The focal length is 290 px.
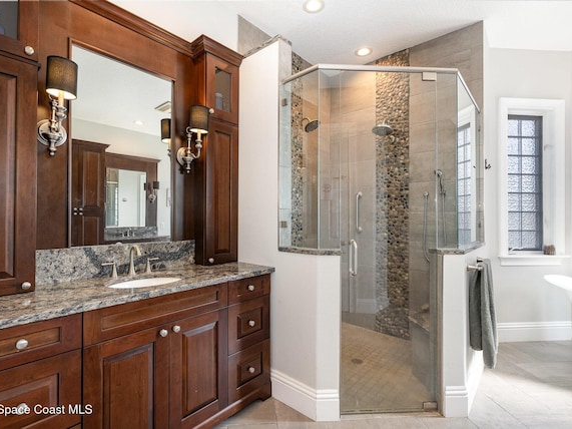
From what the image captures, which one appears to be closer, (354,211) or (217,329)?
(217,329)

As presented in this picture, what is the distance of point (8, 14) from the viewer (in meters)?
1.30

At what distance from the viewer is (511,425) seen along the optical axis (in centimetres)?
182

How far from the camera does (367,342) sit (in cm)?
229

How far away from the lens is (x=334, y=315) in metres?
1.87

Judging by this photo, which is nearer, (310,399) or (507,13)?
(310,399)

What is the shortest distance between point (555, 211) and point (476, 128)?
1407mm

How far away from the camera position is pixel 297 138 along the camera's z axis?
2213 millimetres

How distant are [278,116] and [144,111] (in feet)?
3.08

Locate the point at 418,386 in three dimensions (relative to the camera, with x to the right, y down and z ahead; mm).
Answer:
(917, 1196, 2052)

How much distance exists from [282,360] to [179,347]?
2.64 ft

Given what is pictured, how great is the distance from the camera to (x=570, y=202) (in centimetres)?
311

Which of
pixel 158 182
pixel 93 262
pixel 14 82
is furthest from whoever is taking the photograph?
pixel 158 182

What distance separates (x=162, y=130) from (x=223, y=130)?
0.45 m

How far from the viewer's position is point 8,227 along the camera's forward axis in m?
1.29

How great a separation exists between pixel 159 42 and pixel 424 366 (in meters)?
2.93

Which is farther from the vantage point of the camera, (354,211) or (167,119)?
(354,211)

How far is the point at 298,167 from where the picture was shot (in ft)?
7.27

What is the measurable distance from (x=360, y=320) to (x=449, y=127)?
1.66m

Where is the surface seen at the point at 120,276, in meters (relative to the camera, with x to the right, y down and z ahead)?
(-1.01, 0.38, 1.74)

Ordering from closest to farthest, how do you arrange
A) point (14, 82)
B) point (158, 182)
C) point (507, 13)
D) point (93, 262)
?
1. point (14, 82)
2. point (93, 262)
3. point (158, 182)
4. point (507, 13)

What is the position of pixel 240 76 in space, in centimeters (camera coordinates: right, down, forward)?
(-37, -112, 236)

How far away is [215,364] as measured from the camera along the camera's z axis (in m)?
1.70
